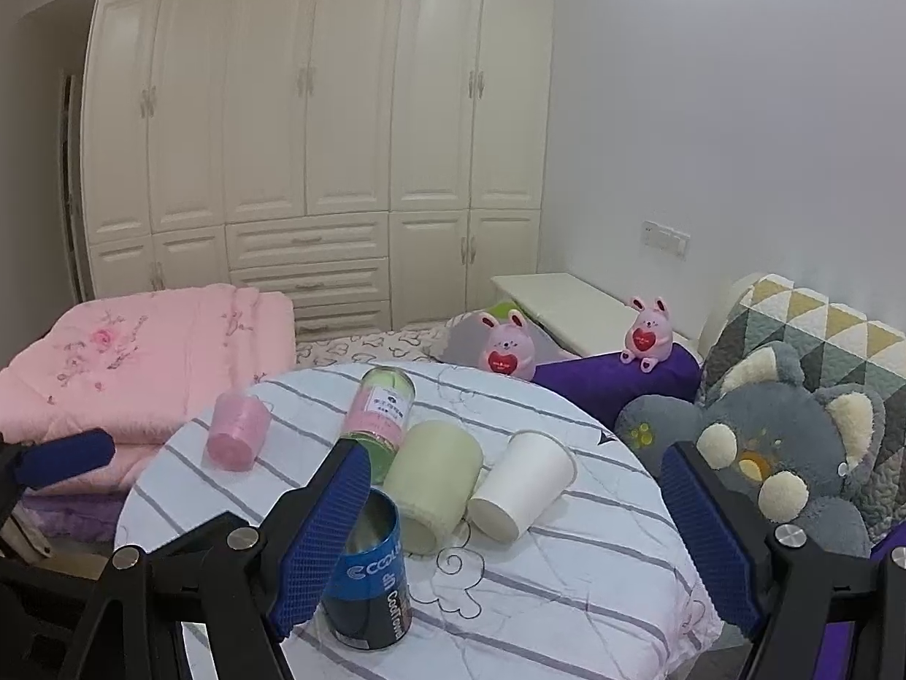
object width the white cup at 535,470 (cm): 5.7
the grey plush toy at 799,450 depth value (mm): 659
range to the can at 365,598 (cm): 22.1
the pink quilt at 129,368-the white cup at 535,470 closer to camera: white cup
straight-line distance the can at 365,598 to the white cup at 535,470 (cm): 18.5
